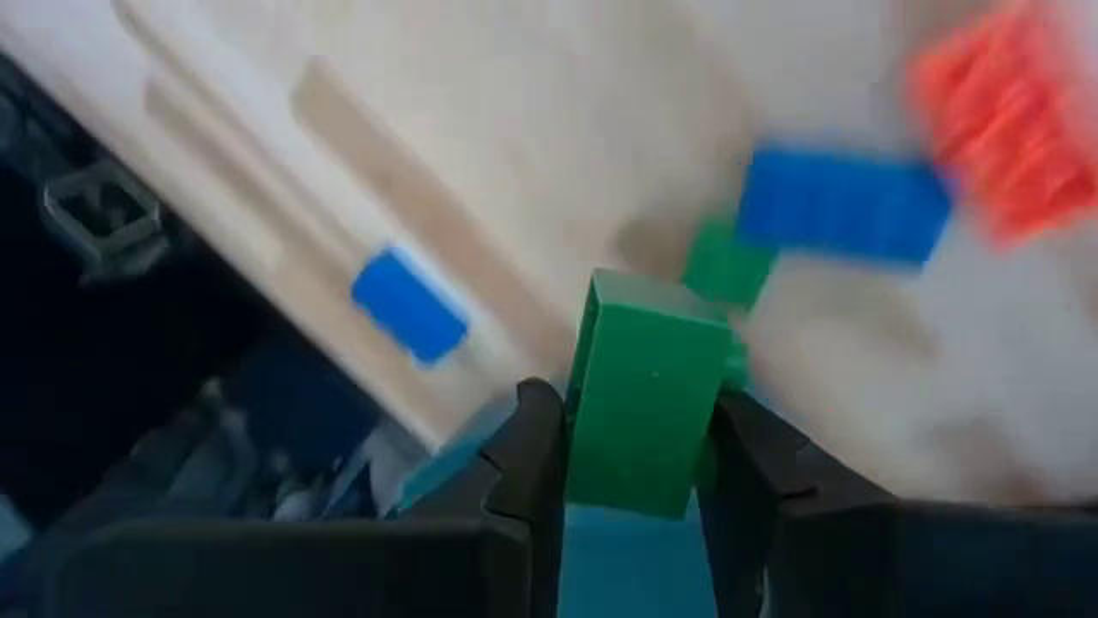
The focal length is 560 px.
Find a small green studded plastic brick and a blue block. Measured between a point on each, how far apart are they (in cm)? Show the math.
Small green studded plastic brick: pixel (726, 273), depth ≈ 21.6 cm
Blue block: pixel (841, 205), depth ≈ 18.6 cm
Gap in the image plane ≈ 3.6 cm
Depth gap = 21.6 - 18.6 = 3.0 cm
Straight-line distance = sqrt(gap in the image plane^2 + depth gap^2) = sqrt(3.6^2 + 3.0^2) = 4.7 cm
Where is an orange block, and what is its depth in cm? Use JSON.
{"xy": [997, 91], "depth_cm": 15.7}
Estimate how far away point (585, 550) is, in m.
0.369
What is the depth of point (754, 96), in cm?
19.5
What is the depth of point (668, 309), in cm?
8.0
